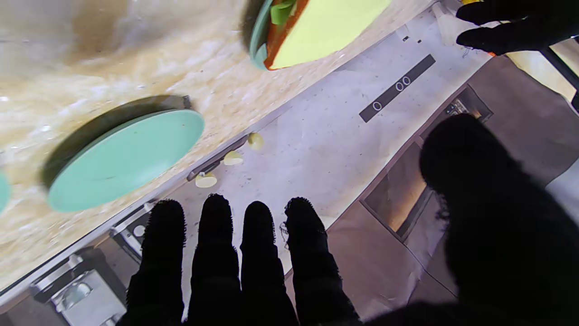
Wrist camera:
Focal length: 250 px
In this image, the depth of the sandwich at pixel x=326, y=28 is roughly 24.5 cm.
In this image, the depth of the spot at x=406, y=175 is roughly 71.7 cm.
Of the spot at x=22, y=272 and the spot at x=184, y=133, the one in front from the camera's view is the spot at x=184, y=133.
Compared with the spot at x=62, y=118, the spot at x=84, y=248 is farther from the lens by 26.2 cm.
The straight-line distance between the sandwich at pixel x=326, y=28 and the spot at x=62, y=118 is 23.9 cm.
